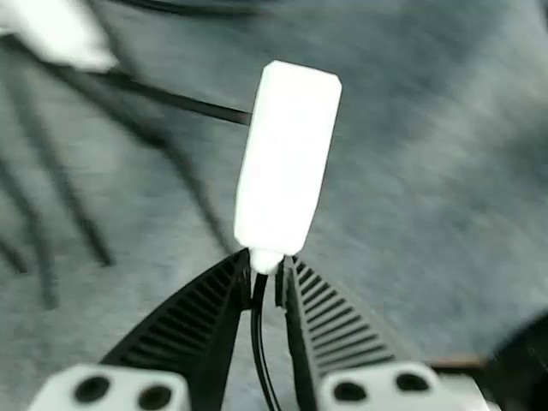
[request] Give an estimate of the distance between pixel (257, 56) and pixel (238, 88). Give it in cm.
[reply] 1.7
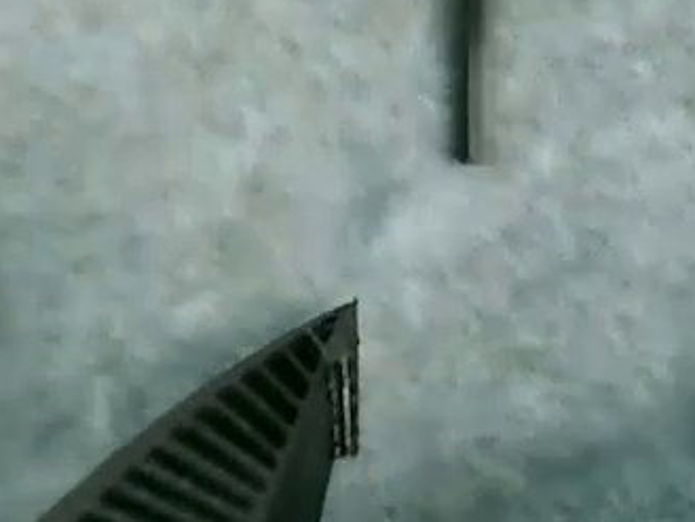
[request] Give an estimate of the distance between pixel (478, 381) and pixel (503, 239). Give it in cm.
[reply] 2.2
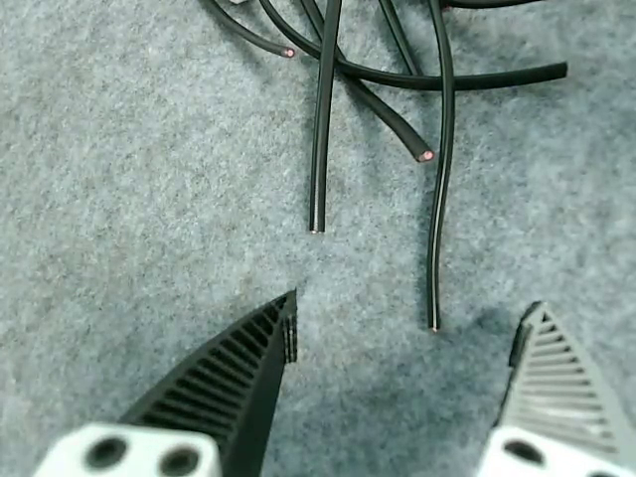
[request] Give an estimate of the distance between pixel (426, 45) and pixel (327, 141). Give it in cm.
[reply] 4.7
